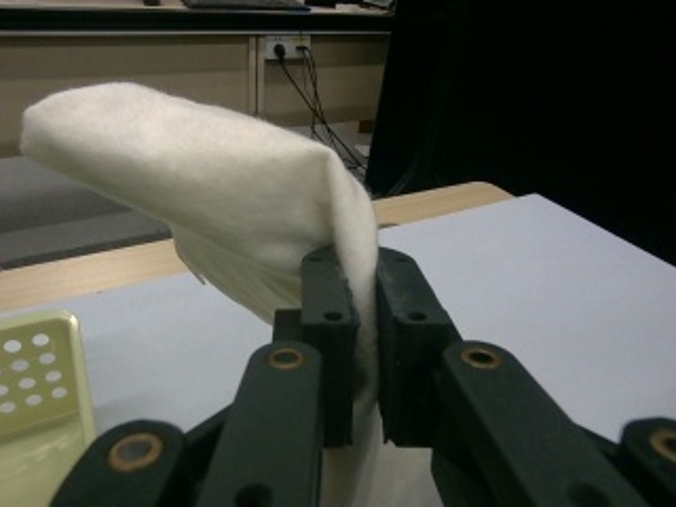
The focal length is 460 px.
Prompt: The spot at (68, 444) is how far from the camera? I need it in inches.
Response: The depth is 11 inches.

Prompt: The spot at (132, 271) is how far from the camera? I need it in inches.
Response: The depth is 19 inches.

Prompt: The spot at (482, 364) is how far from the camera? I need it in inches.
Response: The depth is 3 inches.

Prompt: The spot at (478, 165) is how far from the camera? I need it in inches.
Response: The depth is 55 inches.

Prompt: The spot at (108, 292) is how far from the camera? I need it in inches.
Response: The depth is 16 inches.

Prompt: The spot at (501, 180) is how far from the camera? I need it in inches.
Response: The depth is 53 inches.

